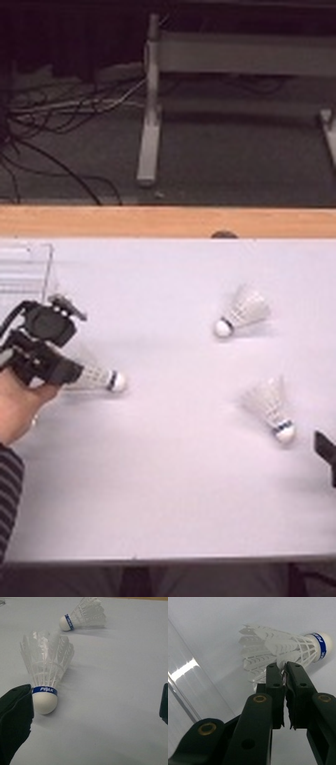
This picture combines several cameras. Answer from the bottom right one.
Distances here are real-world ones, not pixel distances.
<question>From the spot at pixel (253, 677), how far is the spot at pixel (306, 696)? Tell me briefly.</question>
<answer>It's about 7.0 cm.</answer>
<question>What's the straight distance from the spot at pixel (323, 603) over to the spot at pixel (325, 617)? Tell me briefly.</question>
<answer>My estimate is 1.6 cm.</answer>
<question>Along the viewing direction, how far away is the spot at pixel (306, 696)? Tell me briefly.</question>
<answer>Approximately 7.9 cm.</answer>
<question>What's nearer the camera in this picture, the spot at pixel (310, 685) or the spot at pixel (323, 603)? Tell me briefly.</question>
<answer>The spot at pixel (310, 685) is closest.</answer>
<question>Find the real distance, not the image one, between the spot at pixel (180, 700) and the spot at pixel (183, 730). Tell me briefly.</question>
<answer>2.8 cm or so.</answer>
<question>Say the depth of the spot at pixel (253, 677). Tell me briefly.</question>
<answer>Roughly 14.2 cm.</answer>
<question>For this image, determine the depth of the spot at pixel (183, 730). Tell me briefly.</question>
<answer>It's 15.0 cm away.</answer>
